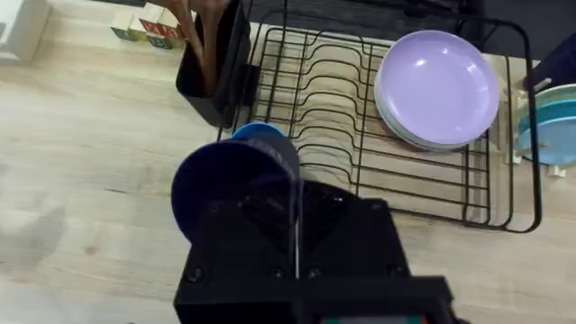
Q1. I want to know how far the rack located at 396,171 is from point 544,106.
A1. 20.8 centimetres.

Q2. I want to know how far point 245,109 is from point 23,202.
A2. 34.0 centimetres.

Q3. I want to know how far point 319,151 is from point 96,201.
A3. 32.9 centimetres.

